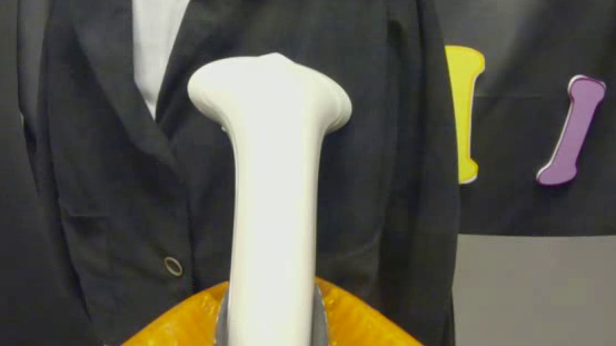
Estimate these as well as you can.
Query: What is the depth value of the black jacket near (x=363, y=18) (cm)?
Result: Approximately 24.3cm.
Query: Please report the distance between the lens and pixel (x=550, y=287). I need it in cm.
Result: I'd say 34.4cm.
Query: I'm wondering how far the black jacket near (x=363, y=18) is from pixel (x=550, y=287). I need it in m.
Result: approx 0.411m
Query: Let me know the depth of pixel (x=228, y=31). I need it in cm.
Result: That's 24.6cm.
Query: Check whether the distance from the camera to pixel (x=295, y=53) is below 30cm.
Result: yes
